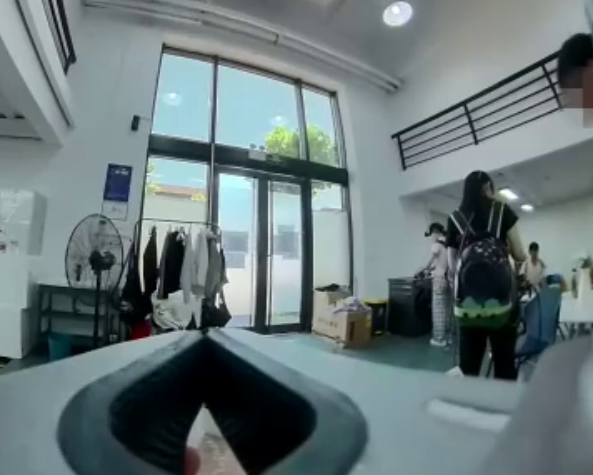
Give me the range from the camera to the surface at (77, 177). Round it.
2.0 metres
Determine the distance from the surface at (388, 157) to the surface at (117, 0). Round it.
5.4 metres
Compare the surface at (388, 157) with the surface at (167, 50): which one is closer to the camera?
The surface at (167, 50)
Can you tell how far the surface at (287, 42) is from the camera? Round it.
3.6 metres
Find the depth of the surface at (117, 0). Round it.
1.9 metres
